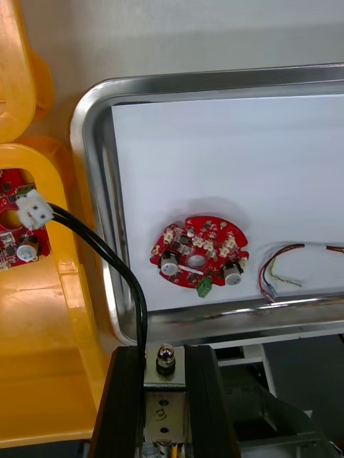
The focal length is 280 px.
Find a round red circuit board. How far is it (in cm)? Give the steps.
Pixel: (197, 250)
Edges: (151, 252), (246, 252)
Size in pixels = 246 − 151 = 95 px
Real size ≈ 9.2 cm
Depth = focal length × real size / size in pixels = 280 × 9.2 / 95 = 27.1 cm
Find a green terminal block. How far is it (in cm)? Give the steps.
Pixel: (204, 287)
Edges: (198, 293), (210, 280)
Size in pixels = √((210 − 198)² + (293 − 280)²) = 18 px
Real size ≈ 1.8 cm
Depth = focal length × real size / size in pixels = 280 × 1.8 / 18 = 28.0 cm
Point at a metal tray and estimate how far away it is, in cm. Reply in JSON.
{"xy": [92, 132], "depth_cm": 20.6}
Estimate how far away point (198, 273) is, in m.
0.29
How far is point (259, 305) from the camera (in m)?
0.31
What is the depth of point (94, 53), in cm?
20.2
